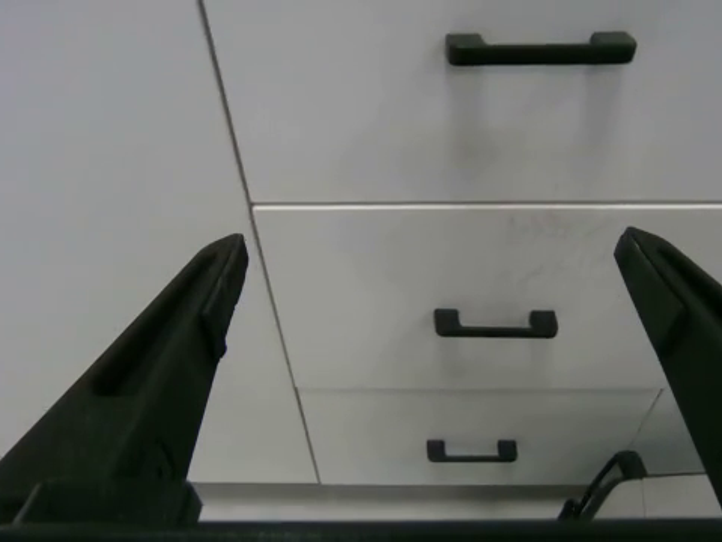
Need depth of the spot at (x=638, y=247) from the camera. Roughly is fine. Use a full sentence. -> Along the camera's viewing axis, the spot at (x=638, y=247) is 11cm out.
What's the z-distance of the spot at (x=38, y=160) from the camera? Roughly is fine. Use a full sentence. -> The spot at (x=38, y=160) has a depth from the camera of 33cm.
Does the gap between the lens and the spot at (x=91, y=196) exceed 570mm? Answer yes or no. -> no
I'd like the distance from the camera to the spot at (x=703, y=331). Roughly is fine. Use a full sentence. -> The spot at (x=703, y=331) has a depth from the camera of 9cm.
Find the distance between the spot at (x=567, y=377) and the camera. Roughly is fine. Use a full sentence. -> The camera sees the spot at (x=567, y=377) at a depth of 45cm.
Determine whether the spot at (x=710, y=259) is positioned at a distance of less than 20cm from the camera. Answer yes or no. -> no
